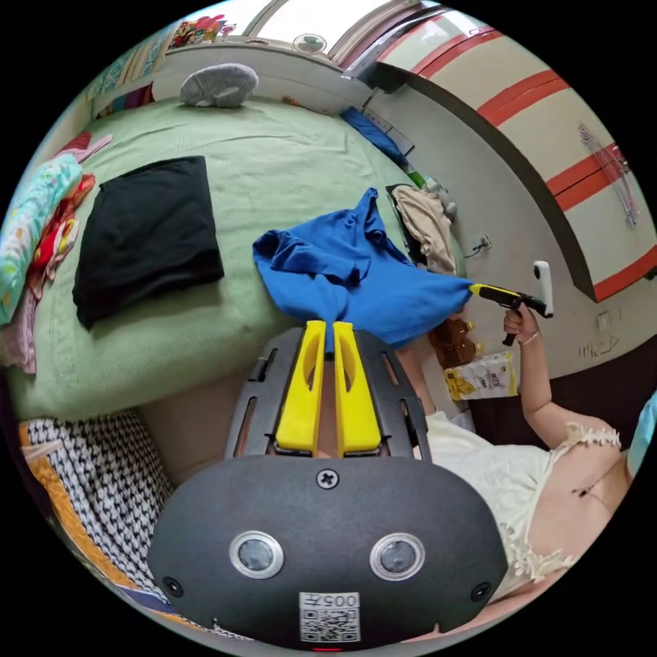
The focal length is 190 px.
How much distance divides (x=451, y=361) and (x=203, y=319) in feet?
5.625

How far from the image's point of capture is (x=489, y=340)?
3.985 feet

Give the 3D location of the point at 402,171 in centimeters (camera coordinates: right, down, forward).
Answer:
(54.3, -124.0, 109.7)

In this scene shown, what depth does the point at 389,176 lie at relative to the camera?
0.899 metres

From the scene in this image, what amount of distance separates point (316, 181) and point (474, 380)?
1.687m

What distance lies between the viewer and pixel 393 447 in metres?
0.062

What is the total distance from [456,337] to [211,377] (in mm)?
1584

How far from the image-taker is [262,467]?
0.162 feet

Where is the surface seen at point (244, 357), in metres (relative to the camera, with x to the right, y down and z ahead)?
(-0.186, 0.050, 0.389)

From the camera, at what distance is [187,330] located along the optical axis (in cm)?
30.3

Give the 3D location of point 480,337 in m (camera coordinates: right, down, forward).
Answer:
(1.196, 0.023, 1.271)

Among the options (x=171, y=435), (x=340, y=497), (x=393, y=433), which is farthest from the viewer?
(x=171, y=435)

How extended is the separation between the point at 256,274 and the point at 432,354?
4.988 ft

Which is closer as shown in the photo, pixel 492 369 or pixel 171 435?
pixel 171 435

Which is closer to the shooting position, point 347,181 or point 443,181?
point 347,181

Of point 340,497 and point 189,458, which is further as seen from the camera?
point 189,458

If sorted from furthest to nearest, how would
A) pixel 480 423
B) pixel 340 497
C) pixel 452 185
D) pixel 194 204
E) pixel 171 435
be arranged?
pixel 480 423, pixel 452 185, pixel 171 435, pixel 194 204, pixel 340 497

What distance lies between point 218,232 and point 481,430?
252.2cm

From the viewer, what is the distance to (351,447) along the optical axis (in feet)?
0.210

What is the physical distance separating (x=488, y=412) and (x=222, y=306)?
7.379 ft

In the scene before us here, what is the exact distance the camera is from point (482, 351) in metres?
1.269

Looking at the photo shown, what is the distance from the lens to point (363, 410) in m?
0.075

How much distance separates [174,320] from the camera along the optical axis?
290mm
